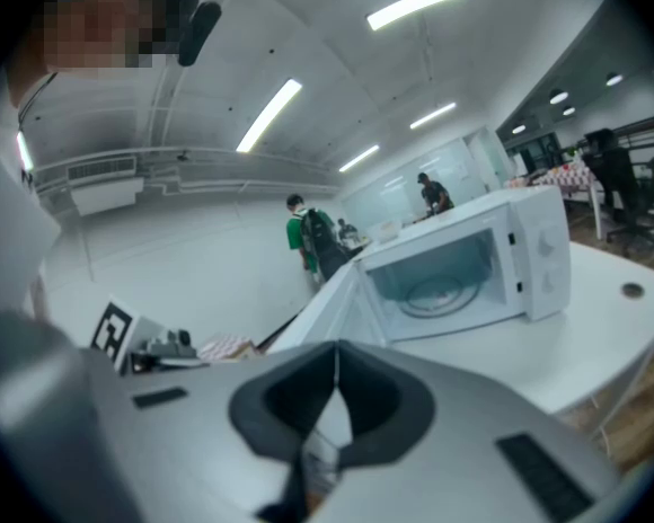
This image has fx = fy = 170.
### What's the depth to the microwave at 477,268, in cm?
~40.9 cm.

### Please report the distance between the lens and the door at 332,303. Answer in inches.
~11.0 in.

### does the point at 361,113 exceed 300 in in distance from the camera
No.

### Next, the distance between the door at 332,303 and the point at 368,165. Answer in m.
~5.811 m.

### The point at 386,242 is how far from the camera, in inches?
~15.8 in.

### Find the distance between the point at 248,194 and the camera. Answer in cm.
~343.3 cm.

